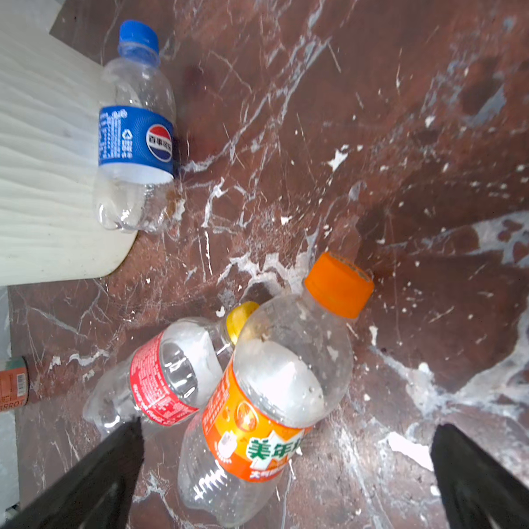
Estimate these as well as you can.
To line up with the blue bottle at (x=134, y=137), should the gripper sidestep left or right? Answer: Left
Moving the orange bottle at (x=273, y=389) toward the blue bottle at (x=134, y=137): up or down, as seen in the picture? Answer: Up
If the camera stays put, does the red bottle at (x=165, y=384) need to go right or left to end up horizontally centred? Answer: Right
